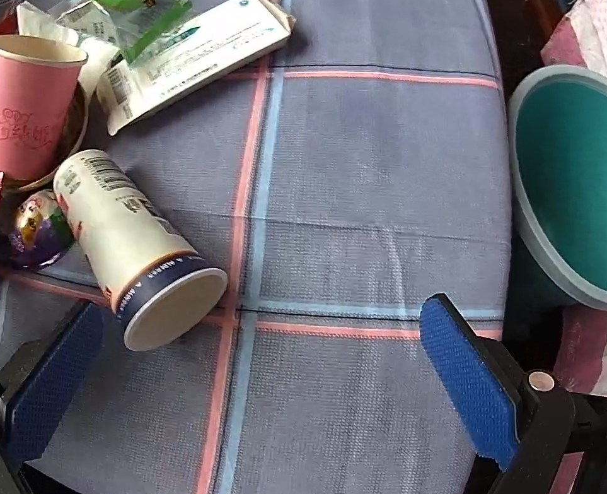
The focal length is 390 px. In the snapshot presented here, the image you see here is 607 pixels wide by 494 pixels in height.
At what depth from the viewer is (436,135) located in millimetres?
222

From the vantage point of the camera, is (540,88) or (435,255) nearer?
(435,255)

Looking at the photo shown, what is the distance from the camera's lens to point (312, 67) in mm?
241

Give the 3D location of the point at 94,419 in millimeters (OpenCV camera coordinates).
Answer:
(-117, 106, 188)

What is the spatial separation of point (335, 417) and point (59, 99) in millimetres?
239

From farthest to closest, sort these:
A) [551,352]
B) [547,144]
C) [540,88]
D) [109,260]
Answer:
1. [551,352]
2. [547,144]
3. [540,88]
4. [109,260]

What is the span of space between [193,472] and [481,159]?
0.244m

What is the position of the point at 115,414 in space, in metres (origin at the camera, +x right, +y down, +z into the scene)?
(-0.103, 0.100, 0.190)

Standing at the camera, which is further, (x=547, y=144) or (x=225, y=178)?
(x=547, y=144)

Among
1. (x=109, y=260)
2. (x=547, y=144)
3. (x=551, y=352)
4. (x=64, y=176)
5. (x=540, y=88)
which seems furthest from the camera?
(x=551, y=352)

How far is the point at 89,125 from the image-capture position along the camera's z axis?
0.241m

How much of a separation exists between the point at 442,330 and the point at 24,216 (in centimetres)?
23.8

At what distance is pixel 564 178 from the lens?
1.401ft

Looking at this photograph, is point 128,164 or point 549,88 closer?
point 128,164

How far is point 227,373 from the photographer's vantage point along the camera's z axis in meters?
0.196

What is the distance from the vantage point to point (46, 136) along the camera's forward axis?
197 mm

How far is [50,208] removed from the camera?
205mm

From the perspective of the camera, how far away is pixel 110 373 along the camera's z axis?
19.6 cm

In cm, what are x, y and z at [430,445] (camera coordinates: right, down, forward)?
(6.9, 10.6, 17.9)

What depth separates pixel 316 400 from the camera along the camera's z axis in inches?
7.49

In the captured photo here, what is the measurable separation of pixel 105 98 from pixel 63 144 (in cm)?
4.4

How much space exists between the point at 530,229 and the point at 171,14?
12.17 inches

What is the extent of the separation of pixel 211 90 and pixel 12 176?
149mm
